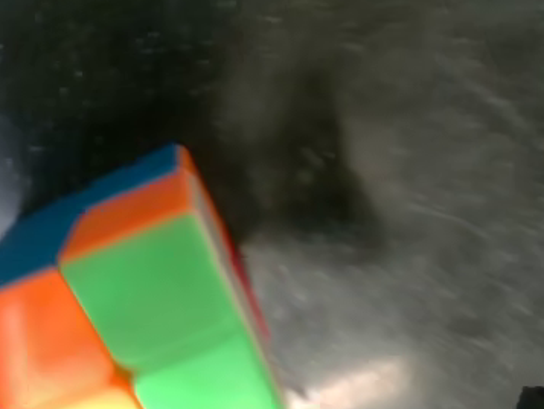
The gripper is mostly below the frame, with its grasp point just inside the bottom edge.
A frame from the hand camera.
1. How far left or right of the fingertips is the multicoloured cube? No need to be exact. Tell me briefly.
From here, 0.02 meters to the left.
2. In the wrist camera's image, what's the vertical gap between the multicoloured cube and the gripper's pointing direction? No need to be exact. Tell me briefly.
Looks like 0.02 meters up.
